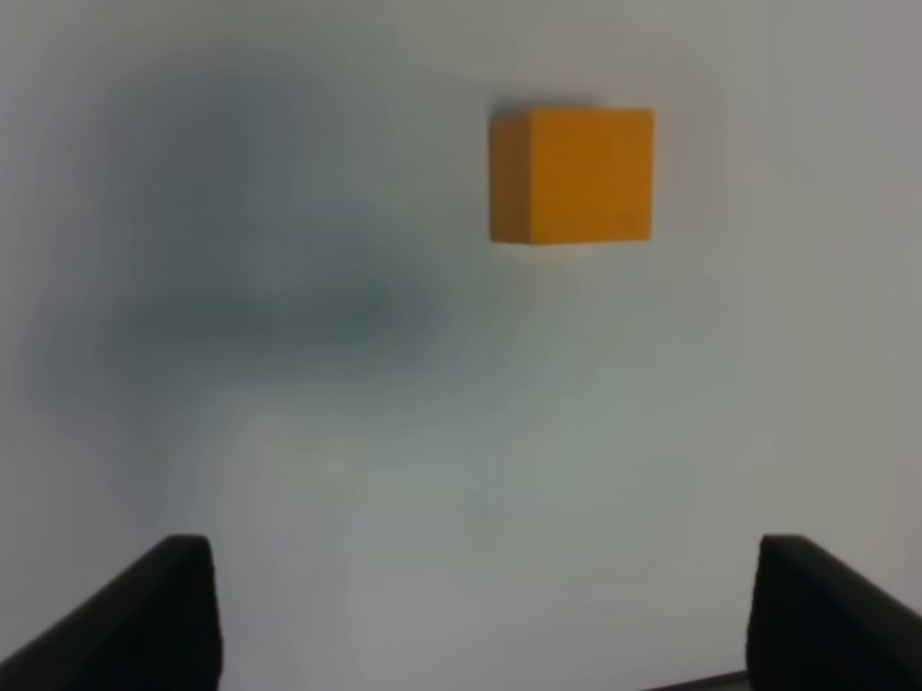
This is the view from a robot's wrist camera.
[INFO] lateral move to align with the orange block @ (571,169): Right by 0.029 m
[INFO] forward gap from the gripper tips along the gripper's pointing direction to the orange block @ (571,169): 0.169 m
